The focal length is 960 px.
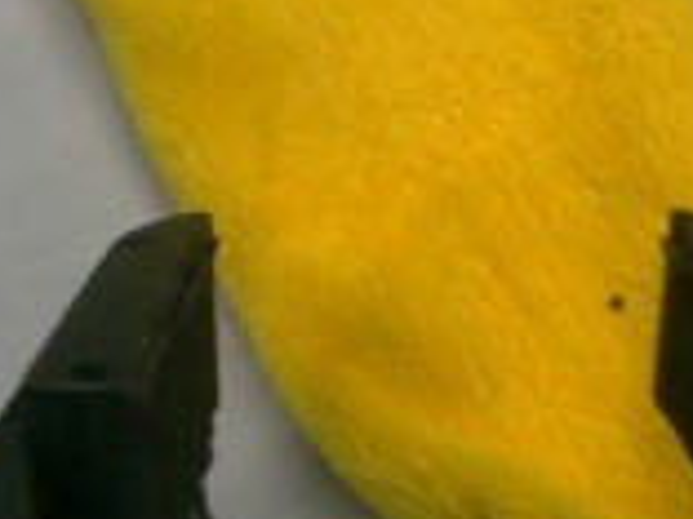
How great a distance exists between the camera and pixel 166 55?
169mm

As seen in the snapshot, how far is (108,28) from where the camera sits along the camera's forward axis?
0.172 m

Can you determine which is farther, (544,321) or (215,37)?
(215,37)

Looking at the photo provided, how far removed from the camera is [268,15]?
0.172 meters

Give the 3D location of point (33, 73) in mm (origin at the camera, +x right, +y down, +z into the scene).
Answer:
(-58, -34, 175)

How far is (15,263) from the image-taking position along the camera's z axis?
0.513 ft

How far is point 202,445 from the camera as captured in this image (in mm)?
93

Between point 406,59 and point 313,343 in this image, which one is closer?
point 313,343

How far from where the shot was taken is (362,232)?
0.154m

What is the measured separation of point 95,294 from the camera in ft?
0.277

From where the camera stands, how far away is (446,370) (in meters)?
0.145

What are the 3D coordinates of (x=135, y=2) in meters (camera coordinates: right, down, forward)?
(-0.038, -0.047, 0.172)

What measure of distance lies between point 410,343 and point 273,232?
29 mm

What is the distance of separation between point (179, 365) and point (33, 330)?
7.8 centimetres

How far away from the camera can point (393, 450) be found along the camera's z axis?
0.138 meters

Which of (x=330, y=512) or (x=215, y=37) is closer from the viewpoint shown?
(x=330, y=512)

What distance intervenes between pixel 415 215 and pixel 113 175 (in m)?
0.053

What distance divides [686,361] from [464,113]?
8.1 centimetres

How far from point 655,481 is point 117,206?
0.095 metres

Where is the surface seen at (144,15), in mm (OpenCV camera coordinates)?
(-36, -44, 171)

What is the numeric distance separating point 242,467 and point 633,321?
2.50 inches
